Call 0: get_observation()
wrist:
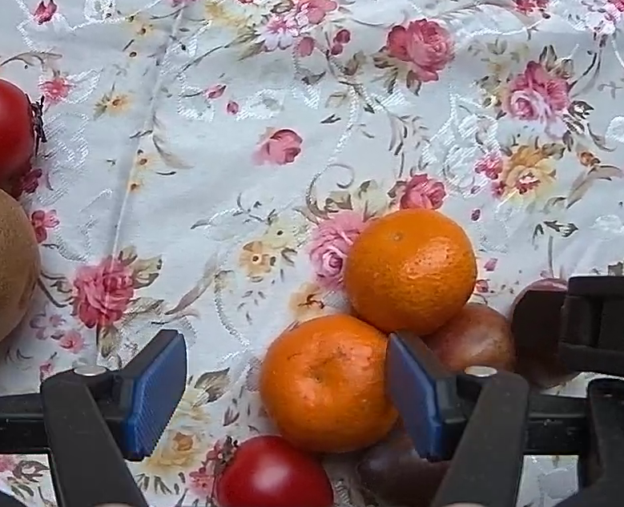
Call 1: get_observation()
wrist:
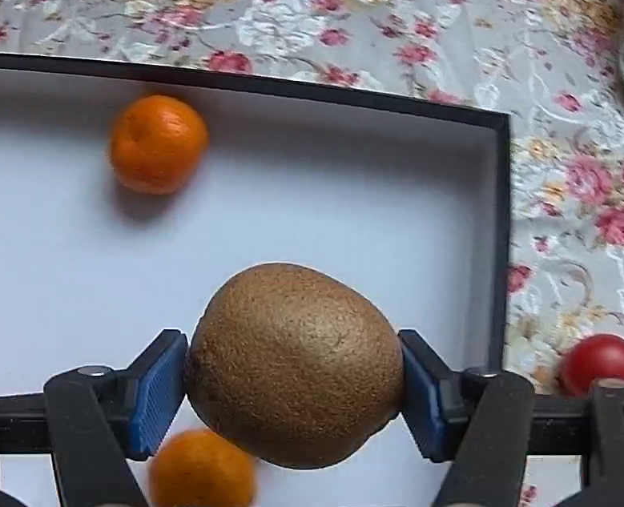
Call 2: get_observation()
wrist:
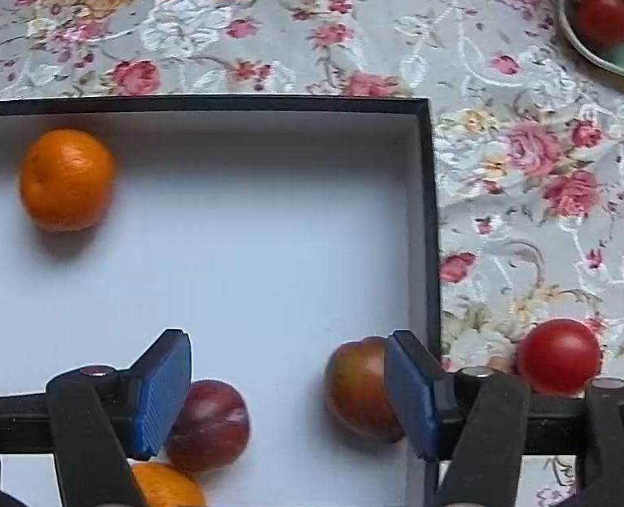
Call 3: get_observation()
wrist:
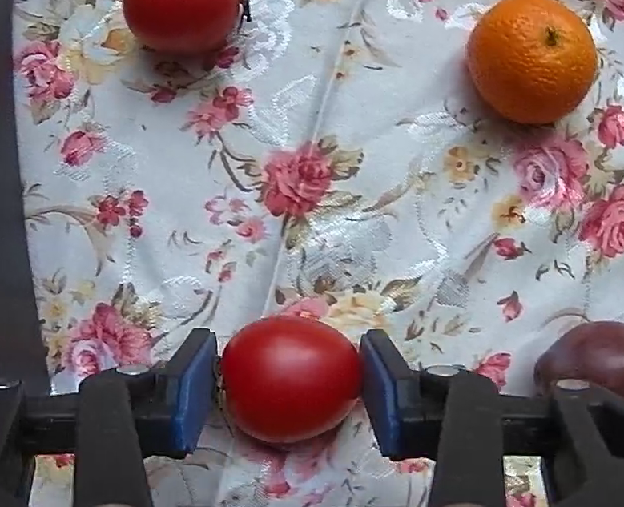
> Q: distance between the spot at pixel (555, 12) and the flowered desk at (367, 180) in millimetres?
76 millimetres
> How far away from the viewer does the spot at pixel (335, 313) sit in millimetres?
174 millimetres
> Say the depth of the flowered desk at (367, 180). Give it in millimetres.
177 millimetres
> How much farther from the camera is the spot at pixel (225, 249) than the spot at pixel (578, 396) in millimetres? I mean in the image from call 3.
81 millimetres
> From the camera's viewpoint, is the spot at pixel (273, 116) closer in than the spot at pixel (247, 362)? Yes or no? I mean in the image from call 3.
no
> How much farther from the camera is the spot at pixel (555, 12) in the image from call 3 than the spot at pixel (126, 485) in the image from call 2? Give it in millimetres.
86 millimetres
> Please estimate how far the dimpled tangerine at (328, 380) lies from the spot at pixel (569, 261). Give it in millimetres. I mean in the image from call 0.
108 millimetres
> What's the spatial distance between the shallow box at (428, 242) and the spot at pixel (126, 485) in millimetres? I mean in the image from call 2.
166 millimetres
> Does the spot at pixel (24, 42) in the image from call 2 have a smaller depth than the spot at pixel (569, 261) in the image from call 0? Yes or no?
no
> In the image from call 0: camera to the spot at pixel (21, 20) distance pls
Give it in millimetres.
182 millimetres
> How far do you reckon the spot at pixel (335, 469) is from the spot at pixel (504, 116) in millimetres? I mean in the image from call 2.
173 millimetres
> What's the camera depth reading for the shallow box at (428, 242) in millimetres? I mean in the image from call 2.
218 millimetres
